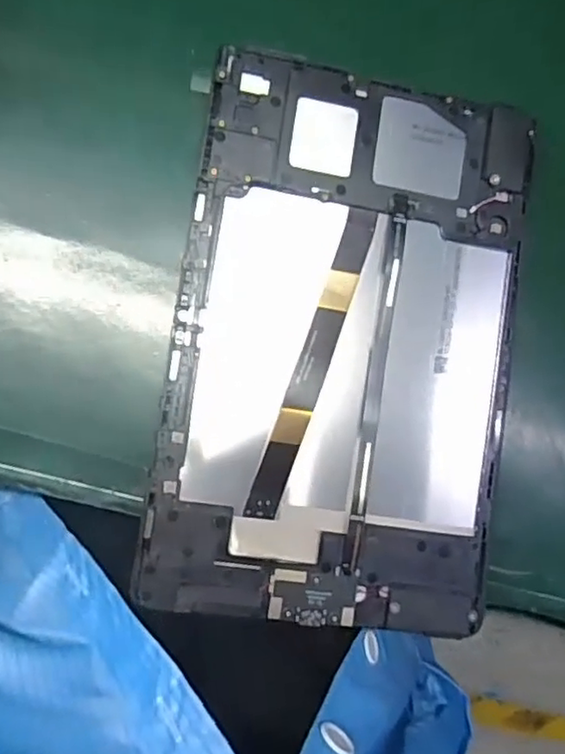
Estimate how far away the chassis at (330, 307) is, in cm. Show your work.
Endpoints: (390, 83), (301, 623)
Physical size: about 23.9 cm
Size in the image = sqrt((390 - 301)^2 + (623 - 83)^2) = 547 px
Focal length: about 640 px
Depth = focal length * physical size / size in the image = 640 * 23.9 / 547 = 28.0 cm
